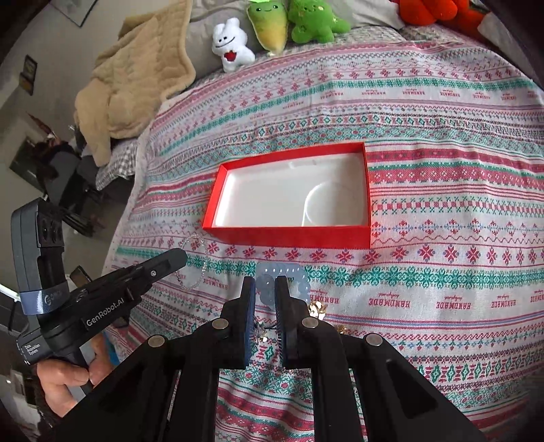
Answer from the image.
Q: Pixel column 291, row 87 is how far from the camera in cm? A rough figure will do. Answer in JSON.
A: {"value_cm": 33}
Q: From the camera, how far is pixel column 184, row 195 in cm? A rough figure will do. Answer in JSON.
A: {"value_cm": 36}
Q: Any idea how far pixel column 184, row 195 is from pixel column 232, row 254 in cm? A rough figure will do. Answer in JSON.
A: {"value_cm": 17}
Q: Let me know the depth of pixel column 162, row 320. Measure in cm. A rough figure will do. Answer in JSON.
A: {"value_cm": 27}
